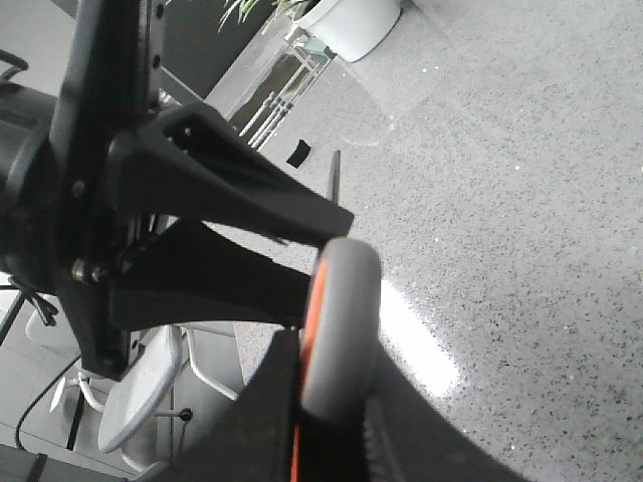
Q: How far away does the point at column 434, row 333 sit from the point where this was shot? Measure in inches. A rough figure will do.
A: From the lens, the point at column 434, row 333 is about 15 in away.
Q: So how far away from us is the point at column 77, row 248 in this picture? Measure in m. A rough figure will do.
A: Measured from the camera, the point at column 77, row 248 is 0.18 m away.
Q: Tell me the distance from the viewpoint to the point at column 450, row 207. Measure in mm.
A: From the viewpoint of this photo, the point at column 450, row 207 is 457 mm away.
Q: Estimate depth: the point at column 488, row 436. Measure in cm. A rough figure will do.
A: From where the picture was taken, the point at column 488, row 436 is about 30 cm away.
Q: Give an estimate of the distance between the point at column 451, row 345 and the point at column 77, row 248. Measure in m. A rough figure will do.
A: The point at column 451, row 345 and the point at column 77, row 248 sit about 0.27 m from each other.
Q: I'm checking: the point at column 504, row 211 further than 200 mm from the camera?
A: Yes
